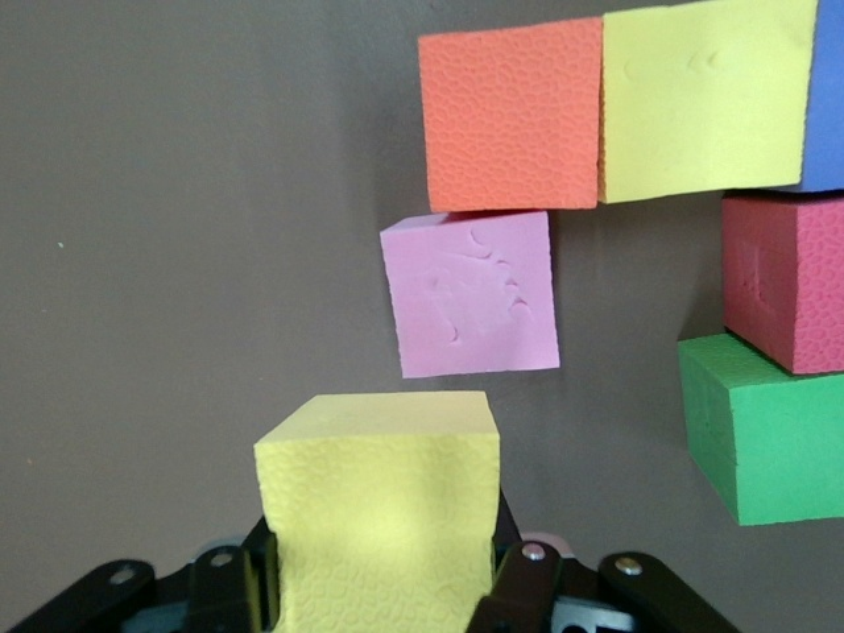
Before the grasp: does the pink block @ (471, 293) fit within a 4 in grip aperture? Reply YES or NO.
YES
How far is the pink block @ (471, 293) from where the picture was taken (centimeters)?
approx. 19.6 cm
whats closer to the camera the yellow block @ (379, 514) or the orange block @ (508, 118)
the yellow block
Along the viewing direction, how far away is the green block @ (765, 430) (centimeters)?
approx. 19.2 cm
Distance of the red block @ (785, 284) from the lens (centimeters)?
approx. 18.2 cm
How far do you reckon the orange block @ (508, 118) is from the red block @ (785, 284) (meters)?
approx. 0.116 m
